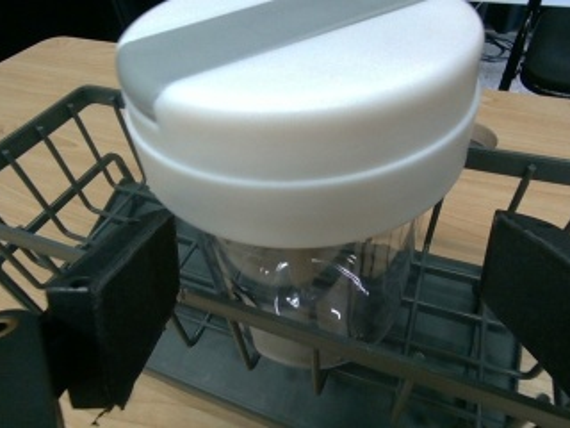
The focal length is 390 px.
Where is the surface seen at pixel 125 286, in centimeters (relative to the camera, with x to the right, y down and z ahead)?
(-2.9, 1.3, 7.0)

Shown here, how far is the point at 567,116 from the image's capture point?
0.32m

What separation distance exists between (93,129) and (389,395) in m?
0.34

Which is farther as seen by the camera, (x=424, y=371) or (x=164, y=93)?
(x=424, y=371)

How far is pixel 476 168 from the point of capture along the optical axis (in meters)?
0.15

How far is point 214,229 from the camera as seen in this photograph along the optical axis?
0.08 meters

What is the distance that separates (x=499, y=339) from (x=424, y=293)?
3.6 cm

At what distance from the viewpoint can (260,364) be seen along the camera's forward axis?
179mm

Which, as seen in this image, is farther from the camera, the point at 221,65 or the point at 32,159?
the point at 32,159

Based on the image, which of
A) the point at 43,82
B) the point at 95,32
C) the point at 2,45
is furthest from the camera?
the point at 95,32

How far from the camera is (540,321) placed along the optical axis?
0.07 metres

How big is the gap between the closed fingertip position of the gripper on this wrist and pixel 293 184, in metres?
0.05

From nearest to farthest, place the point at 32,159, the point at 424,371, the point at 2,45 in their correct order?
1. the point at 424,371
2. the point at 32,159
3. the point at 2,45

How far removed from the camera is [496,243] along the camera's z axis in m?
0.09

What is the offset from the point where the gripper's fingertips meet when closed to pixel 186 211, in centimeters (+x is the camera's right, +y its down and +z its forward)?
(-3.2, -0.7, -3.0)

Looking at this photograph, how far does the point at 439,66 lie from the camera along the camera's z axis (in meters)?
0.07

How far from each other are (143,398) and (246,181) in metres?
0.17

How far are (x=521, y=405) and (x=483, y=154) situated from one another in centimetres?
9.5

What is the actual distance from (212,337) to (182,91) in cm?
14.8

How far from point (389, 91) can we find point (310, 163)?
0.057ft

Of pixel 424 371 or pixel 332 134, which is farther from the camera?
pixel 424 371

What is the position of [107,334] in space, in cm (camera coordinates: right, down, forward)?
(-2.9, 2.0, 6.4)

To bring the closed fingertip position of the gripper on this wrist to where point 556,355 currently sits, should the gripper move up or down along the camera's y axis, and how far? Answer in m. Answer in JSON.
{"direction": "down", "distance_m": 0.020}

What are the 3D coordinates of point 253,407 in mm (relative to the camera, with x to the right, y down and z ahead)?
(-14, 85, 169)

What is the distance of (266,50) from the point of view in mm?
76

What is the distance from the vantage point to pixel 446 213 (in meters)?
0.26

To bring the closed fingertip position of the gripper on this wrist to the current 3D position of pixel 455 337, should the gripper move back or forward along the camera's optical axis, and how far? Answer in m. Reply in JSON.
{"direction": "forward", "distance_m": 0.055}
